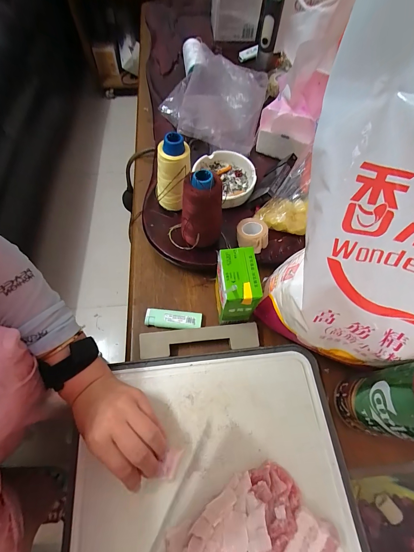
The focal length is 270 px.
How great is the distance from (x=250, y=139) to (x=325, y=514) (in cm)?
54.0

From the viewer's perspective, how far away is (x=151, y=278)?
0.424m

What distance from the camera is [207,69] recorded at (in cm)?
47.1

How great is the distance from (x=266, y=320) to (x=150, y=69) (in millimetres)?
527

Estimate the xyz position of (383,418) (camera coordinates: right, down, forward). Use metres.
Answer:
(0.165, 0.133, 0.254)

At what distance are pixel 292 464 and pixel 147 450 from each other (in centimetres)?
16.3

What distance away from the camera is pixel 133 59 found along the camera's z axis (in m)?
1.012

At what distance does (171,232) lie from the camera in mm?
414

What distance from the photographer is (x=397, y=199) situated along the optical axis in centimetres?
19.0

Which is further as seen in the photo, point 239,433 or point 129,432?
point 239,433

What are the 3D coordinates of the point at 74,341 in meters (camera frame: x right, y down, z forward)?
(-0.147, 0.073, 0.301)

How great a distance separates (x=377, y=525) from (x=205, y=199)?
0.506 meters

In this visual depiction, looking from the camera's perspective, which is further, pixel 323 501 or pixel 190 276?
pixel 190 276

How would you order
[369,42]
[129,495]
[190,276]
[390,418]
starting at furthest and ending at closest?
1. [190,276]
2. [129,495]
3. [390,418]
4. [369,42]

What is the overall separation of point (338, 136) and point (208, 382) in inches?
11.42

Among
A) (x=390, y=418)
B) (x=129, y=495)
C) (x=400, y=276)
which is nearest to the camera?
(x=400, y=276)

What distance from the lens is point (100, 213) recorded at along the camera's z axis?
1.239 m

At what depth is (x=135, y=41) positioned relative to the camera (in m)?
0.926

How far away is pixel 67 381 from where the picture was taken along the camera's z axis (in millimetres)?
290

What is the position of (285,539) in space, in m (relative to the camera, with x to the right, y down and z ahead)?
(0.072, 0.241, 0.248)

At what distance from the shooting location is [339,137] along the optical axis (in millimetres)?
171

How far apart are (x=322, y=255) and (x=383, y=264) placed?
0.050 meters
